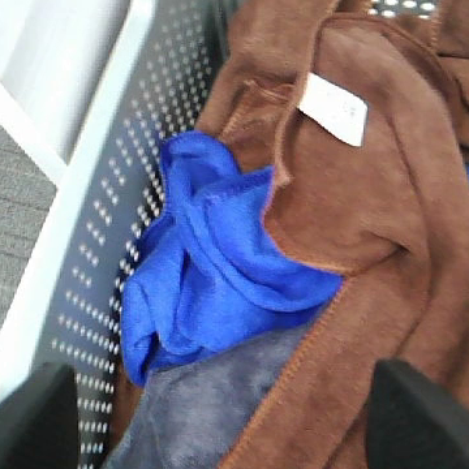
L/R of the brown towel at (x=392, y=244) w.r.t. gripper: Right.
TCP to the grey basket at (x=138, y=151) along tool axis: 21.1cm.
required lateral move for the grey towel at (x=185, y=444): Left.
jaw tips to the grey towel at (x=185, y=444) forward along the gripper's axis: 13.6cm.
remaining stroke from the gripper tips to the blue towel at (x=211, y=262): 19.6cm.
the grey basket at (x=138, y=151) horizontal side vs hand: Left.
